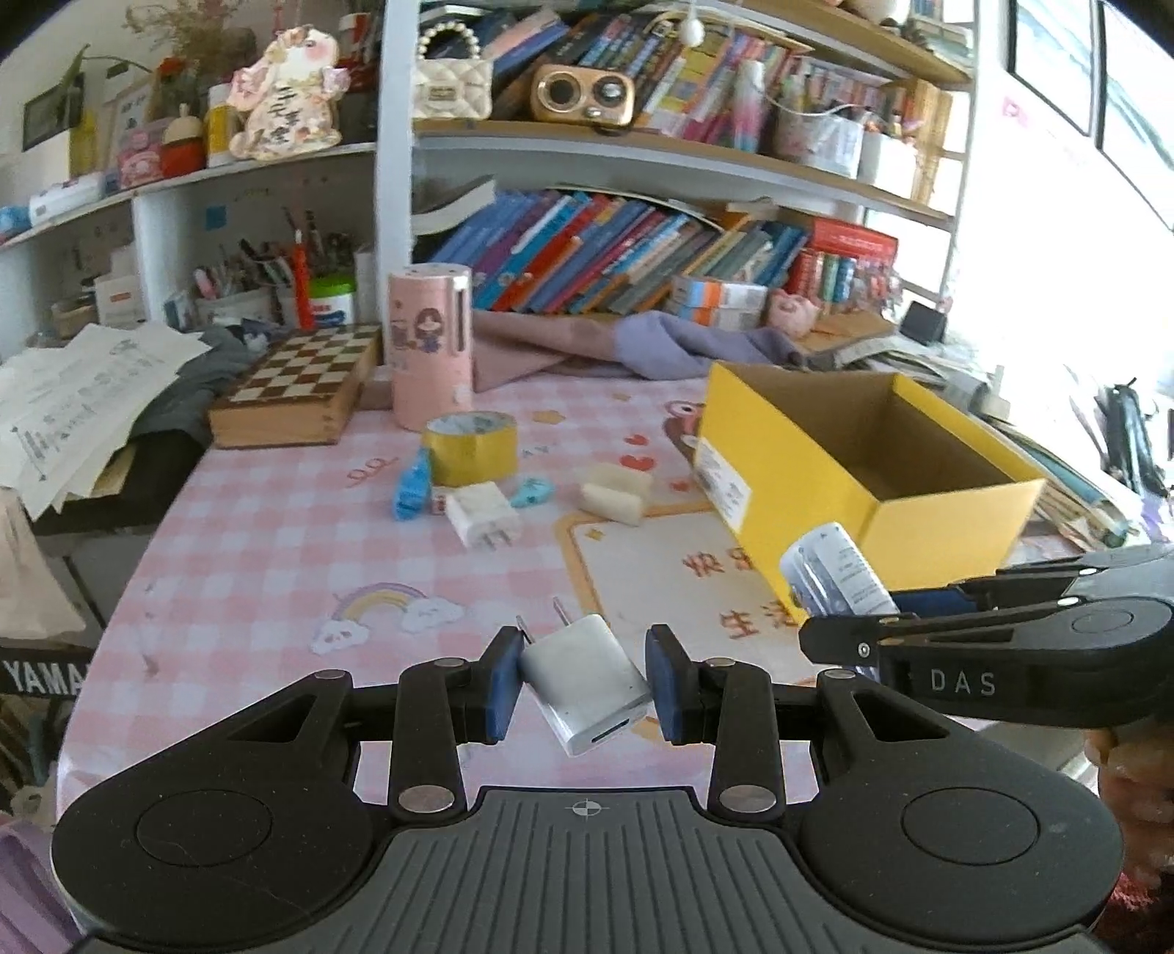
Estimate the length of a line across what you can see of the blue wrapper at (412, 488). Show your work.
True size ≈ 5.0 cm
Edges: (412, 459), (412, 519)
Size in pixels = 519 - 459 = 60 px
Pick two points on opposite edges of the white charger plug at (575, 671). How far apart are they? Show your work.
True size ≈ 2.5 cm
Edges: (535, 695), (620, 645)
Size in pixels = √((620 - 535)² + (695 - 645)²) = 99 px
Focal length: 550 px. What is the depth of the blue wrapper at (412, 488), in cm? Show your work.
Depth = focal length × true size / size in pixels = 550 × 5.0 / 60 = 45.8 cm
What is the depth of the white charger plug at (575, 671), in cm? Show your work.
Depth = focal length × true size / size in pixels = 550 × 2.5 / 99 = 13.9 cm
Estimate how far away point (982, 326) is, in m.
1.25
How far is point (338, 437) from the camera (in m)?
0.53
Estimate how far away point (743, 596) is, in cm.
39.6
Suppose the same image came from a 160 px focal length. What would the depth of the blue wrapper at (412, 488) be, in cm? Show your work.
Depth = focal length × true size / size in pixels = 160 × 5.0 / 60 = 13.3 cm
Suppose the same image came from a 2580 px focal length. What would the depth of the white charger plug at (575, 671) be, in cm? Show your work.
Depth = focal length × true size / size in pixels = 2580 × 2.5 / 99 = 65.2 cm
